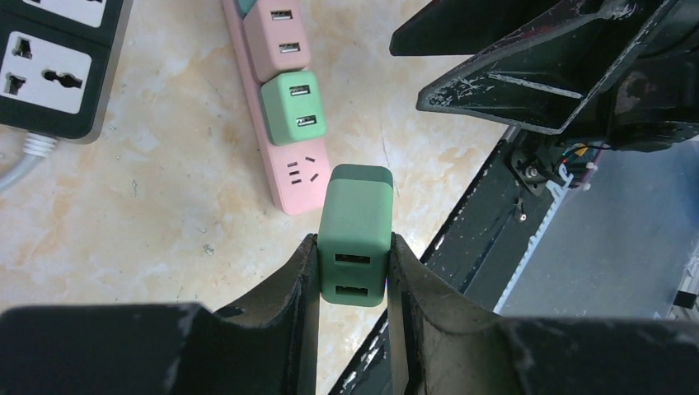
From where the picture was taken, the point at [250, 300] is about 8.1 cm away.
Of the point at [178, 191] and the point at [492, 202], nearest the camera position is the point at [178, 191].
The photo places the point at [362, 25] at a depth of 30.8 cm.
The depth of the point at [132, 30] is 22.8 cm.
